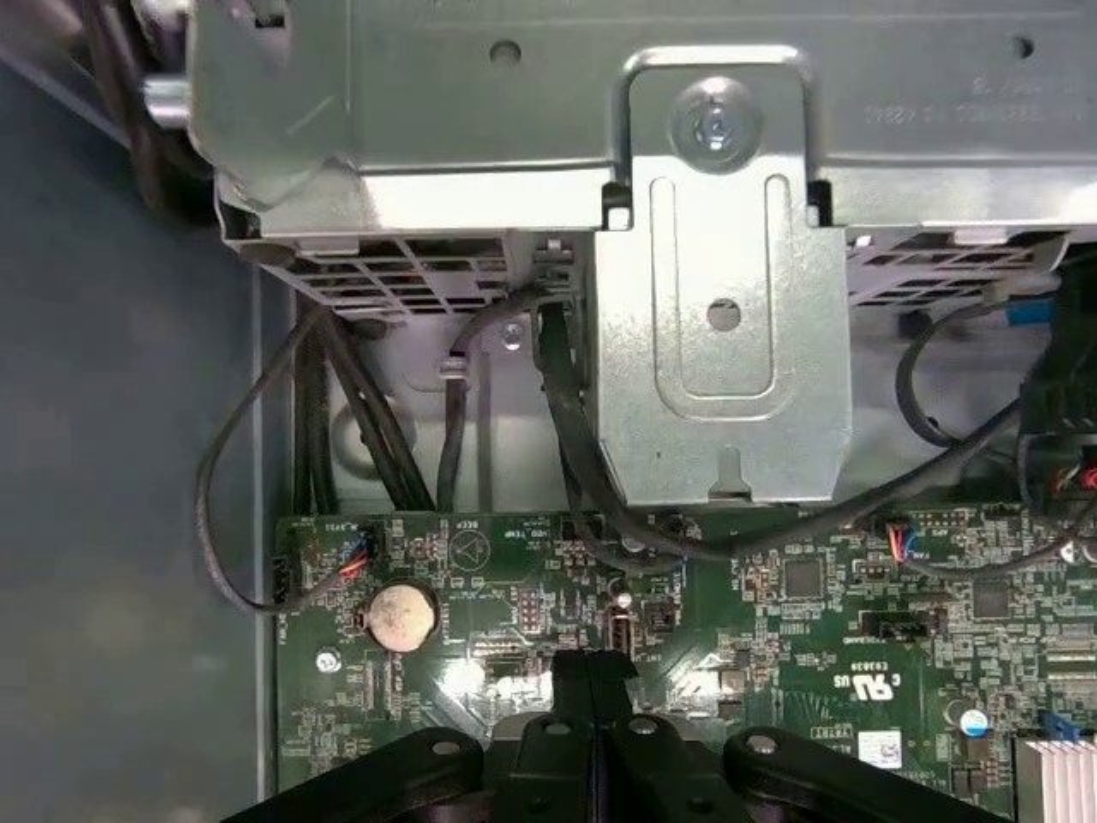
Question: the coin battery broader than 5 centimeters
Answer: no

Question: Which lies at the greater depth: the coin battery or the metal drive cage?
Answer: coin battery

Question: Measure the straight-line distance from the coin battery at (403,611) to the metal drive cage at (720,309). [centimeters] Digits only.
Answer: 13.1

